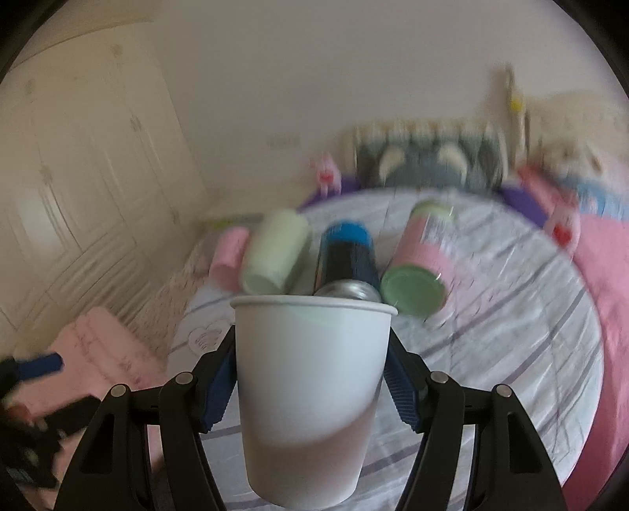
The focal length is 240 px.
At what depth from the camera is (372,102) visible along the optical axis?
0.967 meters

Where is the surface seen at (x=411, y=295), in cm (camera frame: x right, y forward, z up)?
(9.2, 20.6, -2.3)

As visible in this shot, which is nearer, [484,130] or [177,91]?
[484,130]

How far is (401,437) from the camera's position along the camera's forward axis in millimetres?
132

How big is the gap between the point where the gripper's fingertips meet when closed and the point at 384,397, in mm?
91

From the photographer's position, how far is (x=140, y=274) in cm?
150.8

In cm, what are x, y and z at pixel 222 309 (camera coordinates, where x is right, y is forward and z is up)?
(-11.2, 29.7, -5.2)

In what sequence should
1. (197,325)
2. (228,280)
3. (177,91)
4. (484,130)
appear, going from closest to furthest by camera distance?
(197,325)
(228,280)
(484,130)
(177,91)

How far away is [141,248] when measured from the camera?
1.492 meters

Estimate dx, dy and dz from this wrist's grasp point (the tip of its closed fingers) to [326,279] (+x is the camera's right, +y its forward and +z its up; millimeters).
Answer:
(13, 82, 28)

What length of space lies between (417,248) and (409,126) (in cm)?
98.4

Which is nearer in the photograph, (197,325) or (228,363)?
(228,363)

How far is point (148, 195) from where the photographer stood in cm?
147.3

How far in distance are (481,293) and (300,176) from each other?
1.411 m

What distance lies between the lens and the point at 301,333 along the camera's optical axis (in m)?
0.081

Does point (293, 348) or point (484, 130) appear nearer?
point (293, 348)

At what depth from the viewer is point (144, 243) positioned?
151.2cm

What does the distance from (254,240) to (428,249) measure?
0.654ft

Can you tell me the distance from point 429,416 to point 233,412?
0.177 metres

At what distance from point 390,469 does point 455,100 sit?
1271 mm

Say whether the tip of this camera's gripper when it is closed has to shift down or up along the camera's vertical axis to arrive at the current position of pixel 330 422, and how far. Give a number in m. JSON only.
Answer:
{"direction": "down", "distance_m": 0.022}

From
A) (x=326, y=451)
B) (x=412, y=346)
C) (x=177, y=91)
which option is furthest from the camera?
(x=177, y=91)

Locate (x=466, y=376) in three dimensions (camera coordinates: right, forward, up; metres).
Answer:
(0.125, 0.150, -0.085)

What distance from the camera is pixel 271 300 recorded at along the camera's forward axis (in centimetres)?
8.5

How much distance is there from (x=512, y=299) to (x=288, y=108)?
1.425m

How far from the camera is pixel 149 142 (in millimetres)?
1365

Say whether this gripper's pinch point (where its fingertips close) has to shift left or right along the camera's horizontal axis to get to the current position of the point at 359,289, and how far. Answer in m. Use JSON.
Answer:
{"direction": "right", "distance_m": 0.041}
